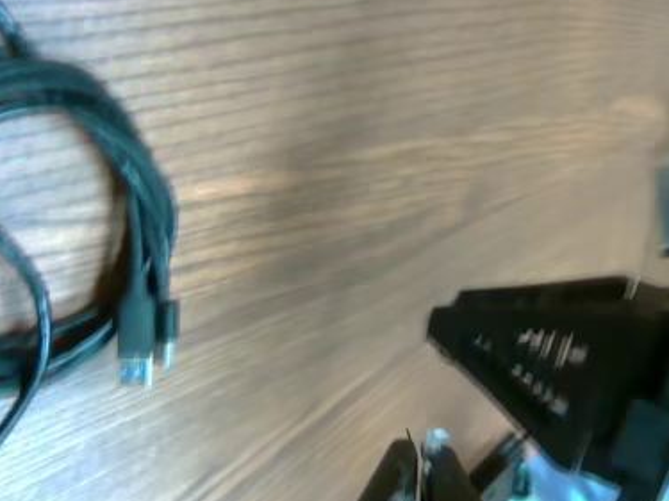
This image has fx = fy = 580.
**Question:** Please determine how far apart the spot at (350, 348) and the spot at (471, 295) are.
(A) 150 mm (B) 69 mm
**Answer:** A

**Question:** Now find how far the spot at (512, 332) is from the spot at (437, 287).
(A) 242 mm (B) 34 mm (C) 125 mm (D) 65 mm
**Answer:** A

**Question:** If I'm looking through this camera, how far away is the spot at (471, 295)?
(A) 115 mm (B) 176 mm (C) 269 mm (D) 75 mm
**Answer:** C

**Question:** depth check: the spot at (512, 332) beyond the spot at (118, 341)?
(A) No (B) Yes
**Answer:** A

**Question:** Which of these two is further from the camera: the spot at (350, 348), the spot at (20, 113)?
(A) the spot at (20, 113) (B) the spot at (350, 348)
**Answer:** B

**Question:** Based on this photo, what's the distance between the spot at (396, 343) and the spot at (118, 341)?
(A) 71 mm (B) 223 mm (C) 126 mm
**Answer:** B

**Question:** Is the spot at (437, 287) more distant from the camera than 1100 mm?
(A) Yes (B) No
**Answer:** B

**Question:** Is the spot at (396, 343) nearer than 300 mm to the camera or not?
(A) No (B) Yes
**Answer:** A

